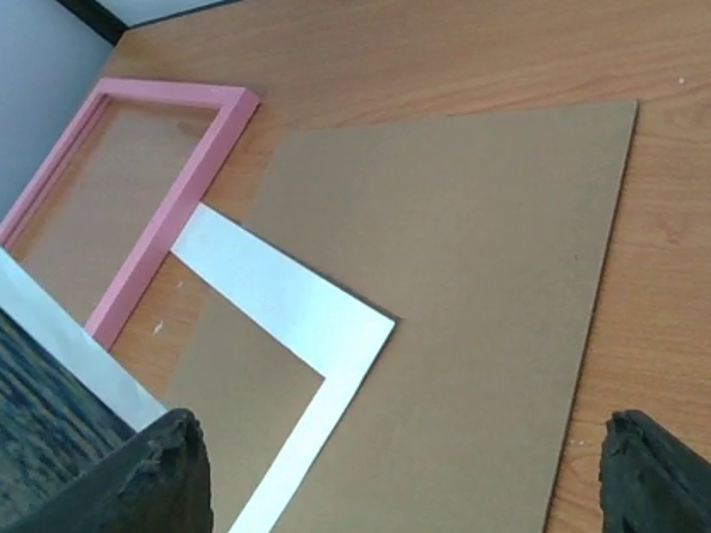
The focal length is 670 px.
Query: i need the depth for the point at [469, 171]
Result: Approximately 42.5 cm.
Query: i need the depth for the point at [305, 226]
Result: Approximately 50.0 cm.
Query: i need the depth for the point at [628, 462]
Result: Approximately 8.2 cm.
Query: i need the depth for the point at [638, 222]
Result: Approximately 33.8 cm.
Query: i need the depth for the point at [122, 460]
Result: Approximately 7.8 cm.
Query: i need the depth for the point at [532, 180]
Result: Approximately 39.2 cm.
